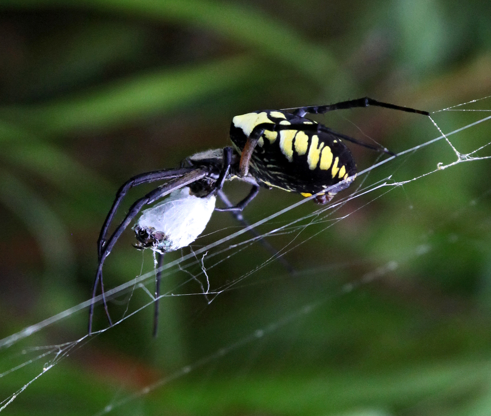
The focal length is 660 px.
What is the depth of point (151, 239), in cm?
9.1
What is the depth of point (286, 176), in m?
0.087
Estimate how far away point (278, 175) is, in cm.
8.8
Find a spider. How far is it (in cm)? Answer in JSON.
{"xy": [245, 161], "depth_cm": 9.1}
